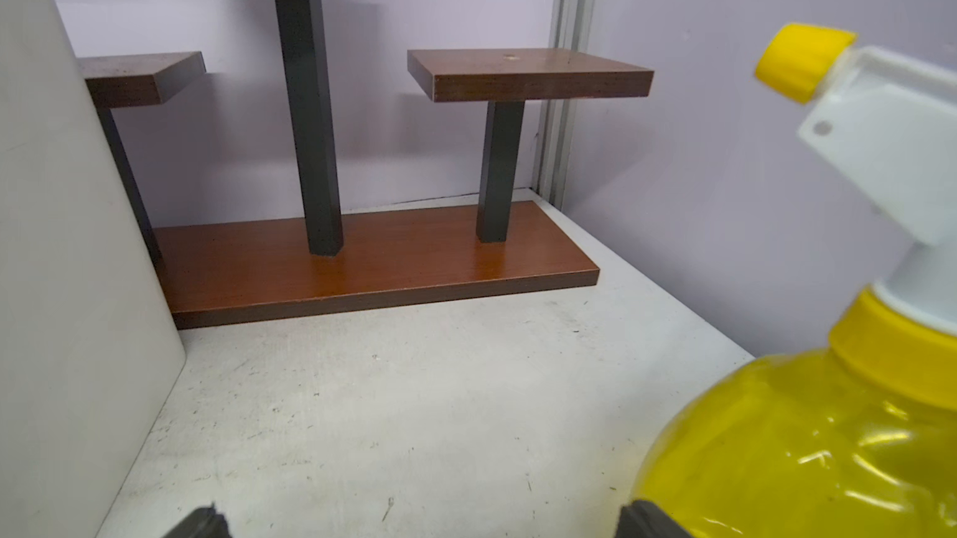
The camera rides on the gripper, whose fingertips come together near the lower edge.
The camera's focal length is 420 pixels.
Question: L/R offset to the yellow spray bottle located at (832, 505) from the tips? Answer in centimetres. Tell me briefly.
Answer: Roughly 10.8 centimetres to the right.

Question: What is the depth gap between the gripper fingertips and the yellow spray bottle located at (832, 505), along the approach direction only? Answer in centimetres. Tell me briefly.
Answer: 1.2 centimetres forward.

